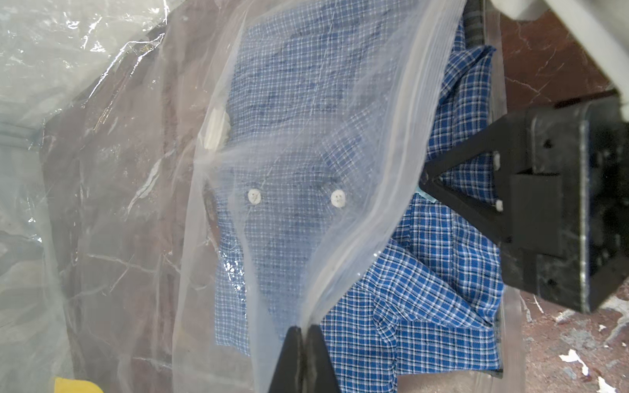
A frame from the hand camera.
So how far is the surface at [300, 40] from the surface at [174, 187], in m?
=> 0.223
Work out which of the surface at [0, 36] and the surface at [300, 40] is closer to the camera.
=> surface at [300, 40]
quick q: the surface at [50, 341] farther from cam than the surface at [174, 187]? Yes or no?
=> Yes.
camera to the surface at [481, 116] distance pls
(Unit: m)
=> 0.171
